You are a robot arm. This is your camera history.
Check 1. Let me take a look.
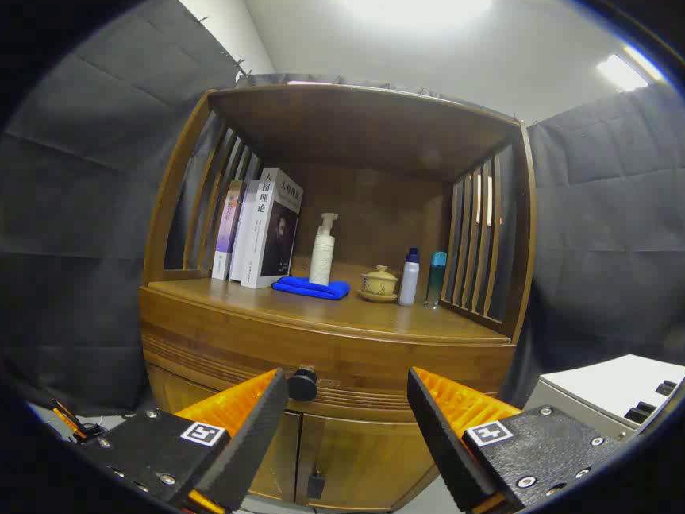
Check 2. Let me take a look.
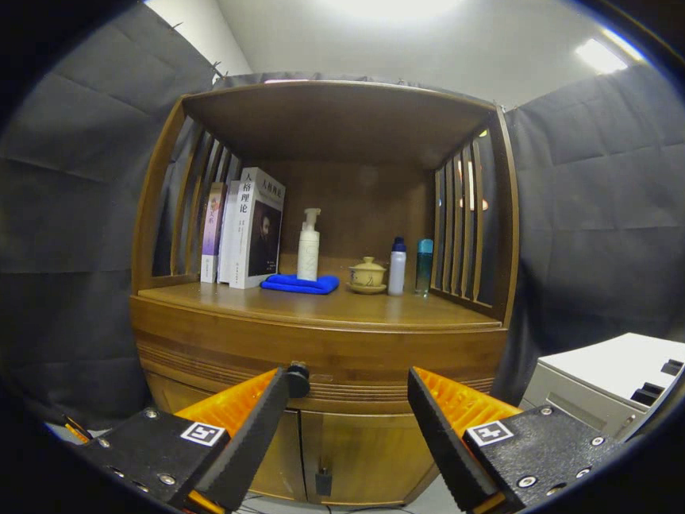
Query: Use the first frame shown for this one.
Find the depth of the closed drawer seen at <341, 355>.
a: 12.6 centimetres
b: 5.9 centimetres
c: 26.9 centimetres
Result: c: 26.9 centimetres
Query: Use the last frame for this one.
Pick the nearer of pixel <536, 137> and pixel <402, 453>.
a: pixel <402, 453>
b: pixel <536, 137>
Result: a: pixel <402, 453>
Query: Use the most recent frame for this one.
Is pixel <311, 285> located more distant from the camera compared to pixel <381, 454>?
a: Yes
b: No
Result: a: Yes
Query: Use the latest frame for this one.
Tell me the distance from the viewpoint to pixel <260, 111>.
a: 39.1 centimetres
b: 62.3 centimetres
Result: a: 39.1 centimetres
